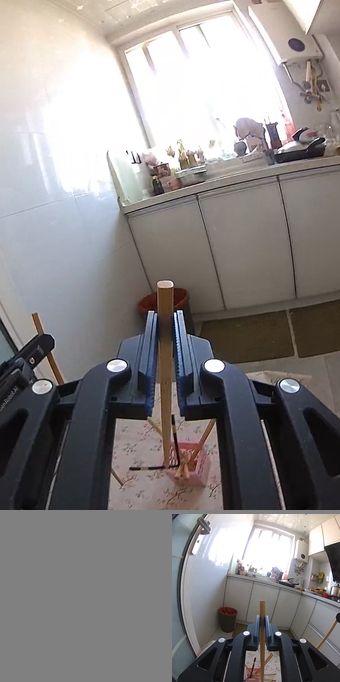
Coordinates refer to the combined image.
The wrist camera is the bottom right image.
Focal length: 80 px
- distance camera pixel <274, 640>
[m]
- Seen from the camera, pixel <274, 640> lies at a depth of 0.067 m.
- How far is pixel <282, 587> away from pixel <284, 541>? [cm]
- Going straight from pixel <282, 587> to pixel <284, 541> covers 141.6 cm.
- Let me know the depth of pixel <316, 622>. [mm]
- Pixel <316, 622> is at a depth of 705 mm.
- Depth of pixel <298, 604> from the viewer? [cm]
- The range from the camera to pixel <298, 604> is 120.0 cm.
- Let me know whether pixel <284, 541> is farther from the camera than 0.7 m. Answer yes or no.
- yes
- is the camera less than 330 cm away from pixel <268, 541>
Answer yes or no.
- yes
